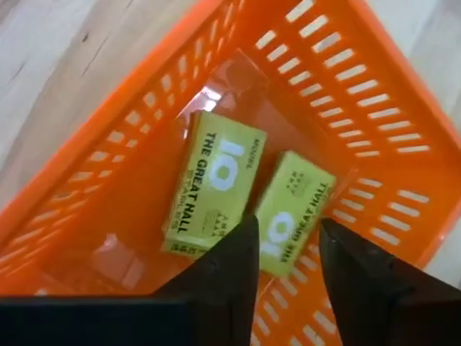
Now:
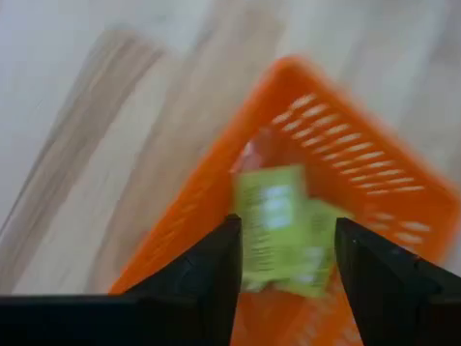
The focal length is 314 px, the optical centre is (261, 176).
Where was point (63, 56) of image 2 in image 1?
out of view
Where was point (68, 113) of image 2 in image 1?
out of view
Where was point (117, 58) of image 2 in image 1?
out of view
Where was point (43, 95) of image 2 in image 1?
out of view
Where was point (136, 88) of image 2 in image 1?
out of view
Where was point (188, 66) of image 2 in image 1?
out of view
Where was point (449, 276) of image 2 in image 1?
on the gripper
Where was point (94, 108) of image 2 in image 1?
out of view
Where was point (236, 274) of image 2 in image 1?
on the gripper
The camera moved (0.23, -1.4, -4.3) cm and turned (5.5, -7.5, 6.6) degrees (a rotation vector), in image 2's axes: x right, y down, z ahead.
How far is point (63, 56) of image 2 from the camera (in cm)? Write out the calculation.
Same point in image 1: out of view, so can't triangulate
Depth ≈ 16.1 cm
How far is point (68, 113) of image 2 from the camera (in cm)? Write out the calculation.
Same point in image 1: out of view, so can't triangulate
Depth ≈ 16.1 cm
